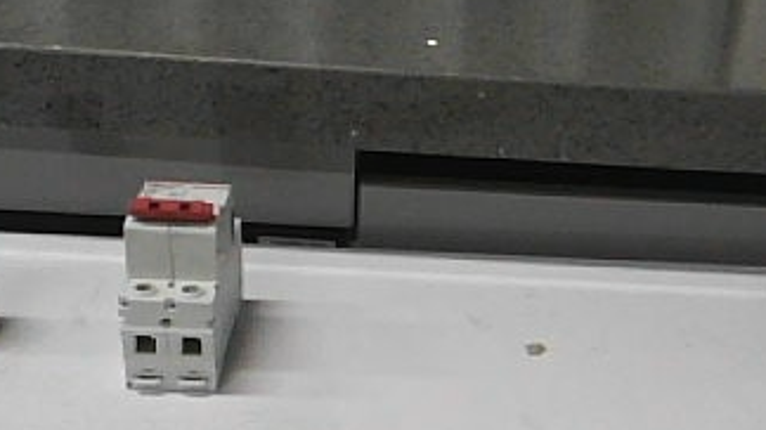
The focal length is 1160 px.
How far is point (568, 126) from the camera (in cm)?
55.2
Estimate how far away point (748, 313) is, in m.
0.559
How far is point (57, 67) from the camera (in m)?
0.533
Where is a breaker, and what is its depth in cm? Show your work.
Location: (178, 305)
Opposite edges: (175, 390), (184, 182)
Size in the image = sqrt((184 - 175)**2 + (390 - 182)**2) = 208 px
Real size ~ 8.3 cm
Depth = focal length * real size / size in the image = 1160 * 8.3 / 208 = 46.3 cm
